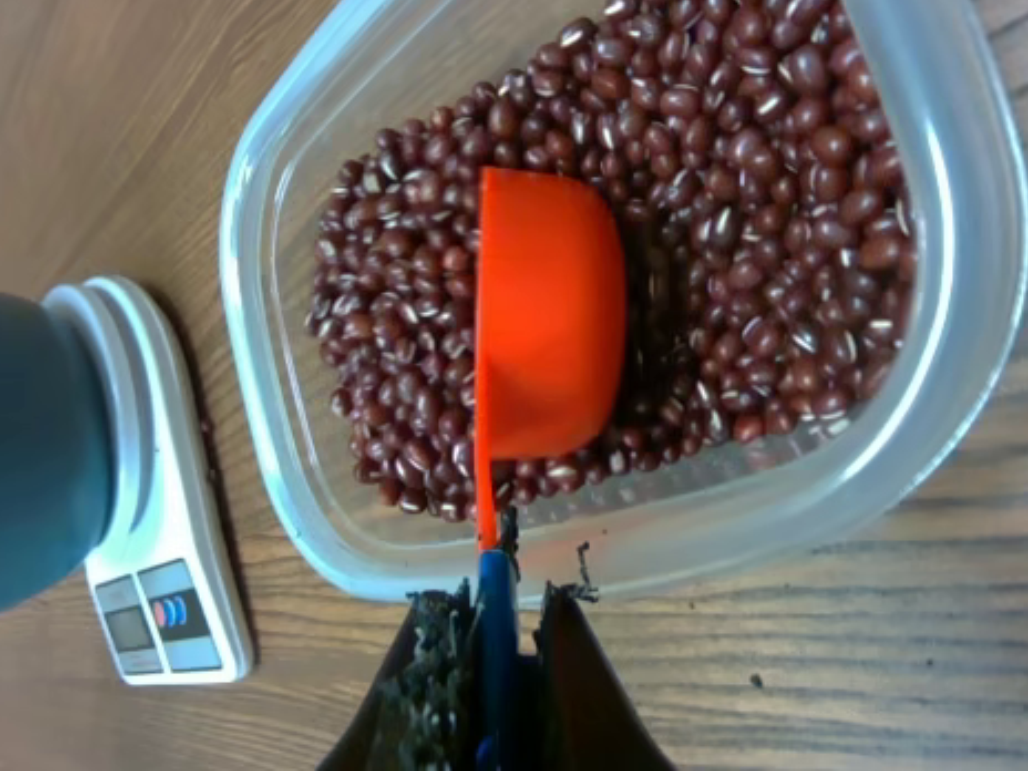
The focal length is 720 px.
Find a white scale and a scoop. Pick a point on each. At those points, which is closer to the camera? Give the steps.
White scale: pixel (156, 570), depth ≈ 35.9 cm
Scoop: pixel (550, 342), depth ≈ 12.9 cm
Compare the depths: 12.9 < 35.9
Closer: scoop
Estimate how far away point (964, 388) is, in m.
0.078
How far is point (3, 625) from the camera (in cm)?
67.4
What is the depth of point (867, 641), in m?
0.155
